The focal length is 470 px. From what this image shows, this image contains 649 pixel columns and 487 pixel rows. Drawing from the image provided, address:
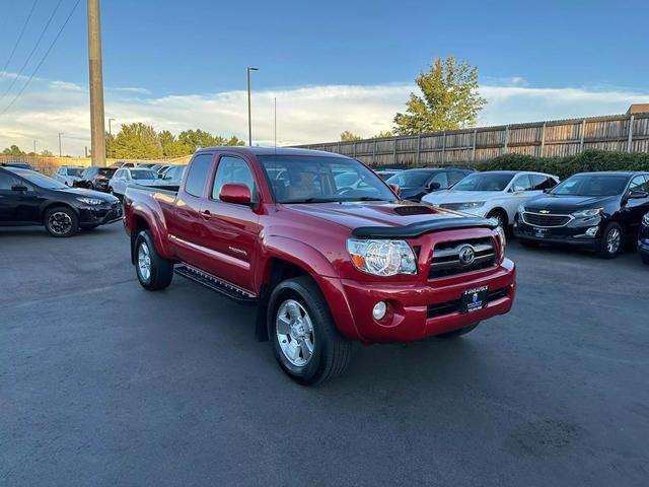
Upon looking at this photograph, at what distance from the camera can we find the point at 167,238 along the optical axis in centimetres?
579

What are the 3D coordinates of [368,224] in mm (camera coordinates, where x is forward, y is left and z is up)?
(3393, -321, 136)

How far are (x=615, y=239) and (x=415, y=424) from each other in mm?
7974

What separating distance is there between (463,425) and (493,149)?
801 inches

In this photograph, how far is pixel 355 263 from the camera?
10.6 ft

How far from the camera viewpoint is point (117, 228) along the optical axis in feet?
42.9

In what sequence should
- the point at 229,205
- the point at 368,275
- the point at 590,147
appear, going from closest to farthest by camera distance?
the point at 368,275
the point at 229,205
the point at 590,147

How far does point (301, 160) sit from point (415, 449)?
2.89 metres

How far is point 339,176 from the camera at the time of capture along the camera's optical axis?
4820 millimetres

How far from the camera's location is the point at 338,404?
3414 millimetres

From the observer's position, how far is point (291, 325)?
153 inches

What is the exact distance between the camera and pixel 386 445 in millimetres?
2910

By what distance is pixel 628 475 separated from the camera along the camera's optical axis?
2.65 m

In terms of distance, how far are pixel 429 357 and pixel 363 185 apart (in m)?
1.86

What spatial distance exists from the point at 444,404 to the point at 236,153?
3054mm

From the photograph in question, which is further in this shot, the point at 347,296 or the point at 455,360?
the point at 455,360

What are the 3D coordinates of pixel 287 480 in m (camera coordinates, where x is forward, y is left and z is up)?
(2.58, 0.20, -1.31)

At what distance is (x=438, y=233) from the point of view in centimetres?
340

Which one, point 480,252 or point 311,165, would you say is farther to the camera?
point 311,165

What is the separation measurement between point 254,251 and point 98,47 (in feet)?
78.0

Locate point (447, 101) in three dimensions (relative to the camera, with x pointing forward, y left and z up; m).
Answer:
(38.41, -10.15, 11.65)

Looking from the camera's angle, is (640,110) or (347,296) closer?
(347,296)

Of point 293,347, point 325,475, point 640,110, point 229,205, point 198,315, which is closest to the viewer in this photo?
point 325,475
